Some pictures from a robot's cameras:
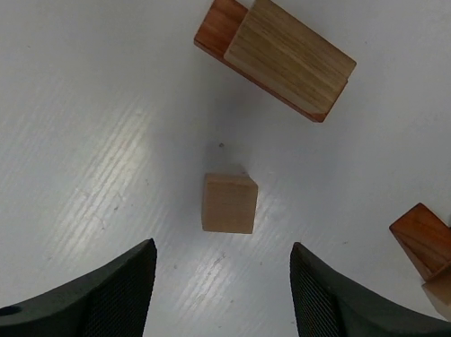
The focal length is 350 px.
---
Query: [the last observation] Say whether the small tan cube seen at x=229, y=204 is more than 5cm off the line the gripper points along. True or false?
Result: False
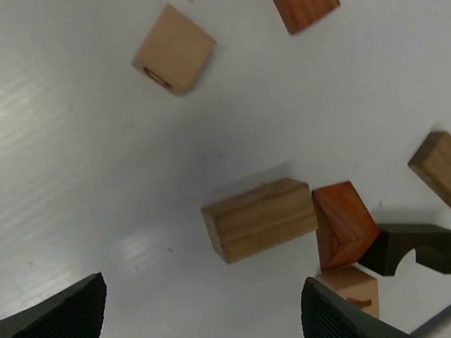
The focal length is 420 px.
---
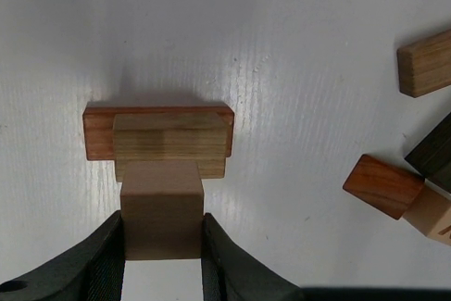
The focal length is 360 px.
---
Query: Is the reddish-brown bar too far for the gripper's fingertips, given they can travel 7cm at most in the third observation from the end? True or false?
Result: True
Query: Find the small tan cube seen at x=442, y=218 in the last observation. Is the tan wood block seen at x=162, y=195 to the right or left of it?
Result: Left
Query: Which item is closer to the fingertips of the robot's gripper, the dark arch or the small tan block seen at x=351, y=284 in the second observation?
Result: The small tan block
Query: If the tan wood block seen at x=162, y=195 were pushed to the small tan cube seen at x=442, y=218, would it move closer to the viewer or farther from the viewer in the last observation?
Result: Farther
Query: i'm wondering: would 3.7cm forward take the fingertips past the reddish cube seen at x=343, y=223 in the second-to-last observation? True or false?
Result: False
